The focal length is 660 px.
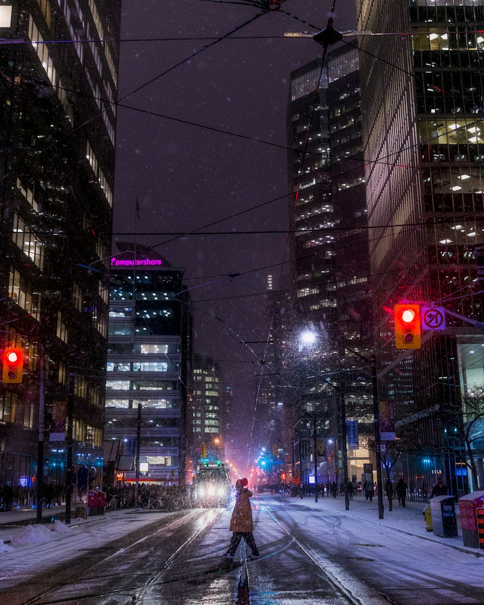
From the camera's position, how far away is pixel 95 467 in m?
69.1

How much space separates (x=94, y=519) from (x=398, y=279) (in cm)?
3844

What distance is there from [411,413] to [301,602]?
48.5m

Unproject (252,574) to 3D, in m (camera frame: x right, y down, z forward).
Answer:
(0.20, 5.22, 12.56)

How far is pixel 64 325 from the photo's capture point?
190 ft

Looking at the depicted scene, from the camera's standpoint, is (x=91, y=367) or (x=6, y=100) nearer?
(x=6, y=100)

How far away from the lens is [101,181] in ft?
232

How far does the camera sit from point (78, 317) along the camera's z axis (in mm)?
61465

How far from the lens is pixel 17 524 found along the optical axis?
29330mm

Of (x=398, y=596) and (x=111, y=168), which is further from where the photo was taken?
(x=111, y=168)

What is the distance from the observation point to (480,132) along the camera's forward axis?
53124 millimetres

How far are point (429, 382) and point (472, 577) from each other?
40906mm

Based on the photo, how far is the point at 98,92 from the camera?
6738 cm

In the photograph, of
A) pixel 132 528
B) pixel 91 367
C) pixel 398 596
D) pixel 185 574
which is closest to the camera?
pixel 398 596

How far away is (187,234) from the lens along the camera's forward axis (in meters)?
22.9

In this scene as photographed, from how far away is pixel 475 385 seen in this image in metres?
39.5

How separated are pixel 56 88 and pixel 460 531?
146 feet

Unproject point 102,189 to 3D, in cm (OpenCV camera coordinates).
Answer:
(-1502, -1220, 7089)

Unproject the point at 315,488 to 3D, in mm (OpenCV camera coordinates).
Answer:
(6128, 15488, 54636)

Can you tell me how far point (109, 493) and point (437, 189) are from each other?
3419 cm

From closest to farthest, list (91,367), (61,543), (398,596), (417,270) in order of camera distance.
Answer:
(398,596) → (61,543) → (417,270) → (91,367)

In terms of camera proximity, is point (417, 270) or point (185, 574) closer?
point (185, 574)

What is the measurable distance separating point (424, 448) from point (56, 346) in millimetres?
30584
